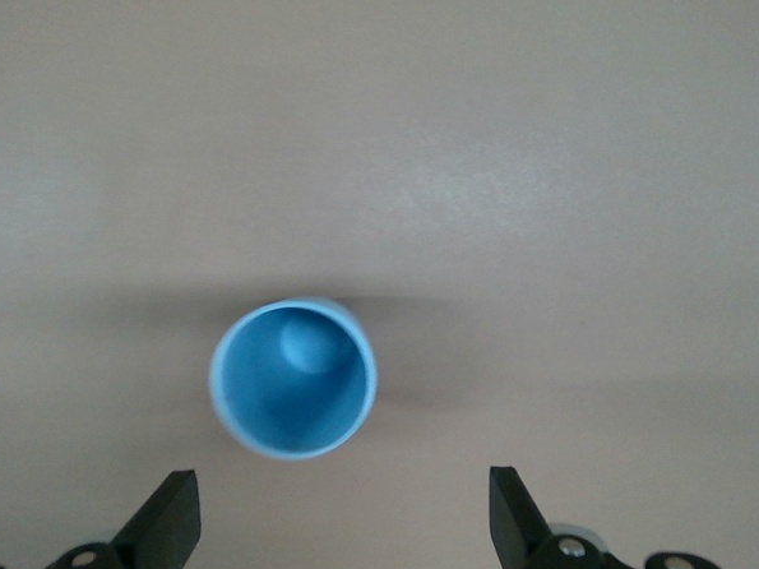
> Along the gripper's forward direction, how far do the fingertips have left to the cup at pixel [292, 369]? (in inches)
6.7 in forward.
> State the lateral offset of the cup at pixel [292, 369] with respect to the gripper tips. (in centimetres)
Roughly 4.4 cm to the left for the cup at pixel [292, 369].
